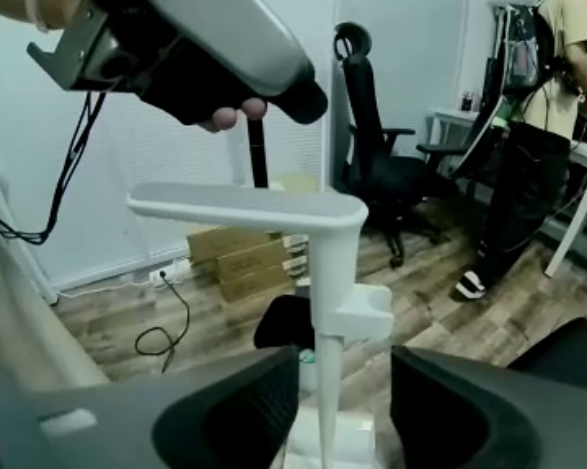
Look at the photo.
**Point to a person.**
x=548, y=119

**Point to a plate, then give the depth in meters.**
not in the image

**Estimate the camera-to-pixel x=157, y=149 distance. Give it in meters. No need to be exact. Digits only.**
1.15

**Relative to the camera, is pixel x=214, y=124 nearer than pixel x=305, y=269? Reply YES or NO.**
YES

